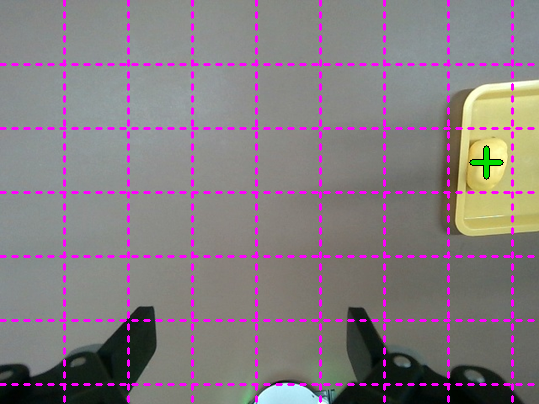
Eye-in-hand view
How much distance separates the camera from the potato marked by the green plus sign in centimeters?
54.2 centimetres.

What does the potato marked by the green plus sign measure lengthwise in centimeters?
9.1 centimetres.

